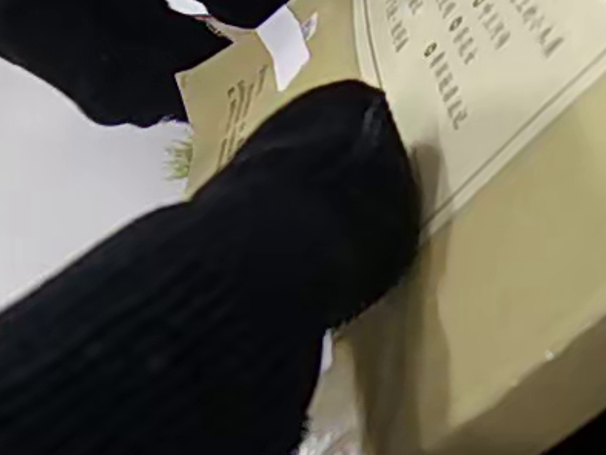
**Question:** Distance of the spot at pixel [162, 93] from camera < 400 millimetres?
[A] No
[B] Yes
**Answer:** B

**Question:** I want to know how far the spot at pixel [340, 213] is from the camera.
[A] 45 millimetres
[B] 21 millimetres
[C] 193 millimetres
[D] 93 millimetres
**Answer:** D

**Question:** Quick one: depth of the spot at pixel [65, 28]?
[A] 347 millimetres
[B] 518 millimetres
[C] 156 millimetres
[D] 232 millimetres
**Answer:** D

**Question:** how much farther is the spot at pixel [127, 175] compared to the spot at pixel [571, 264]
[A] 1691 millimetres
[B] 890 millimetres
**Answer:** B

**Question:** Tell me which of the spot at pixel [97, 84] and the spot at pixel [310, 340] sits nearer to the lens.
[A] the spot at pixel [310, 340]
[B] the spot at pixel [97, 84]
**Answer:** A

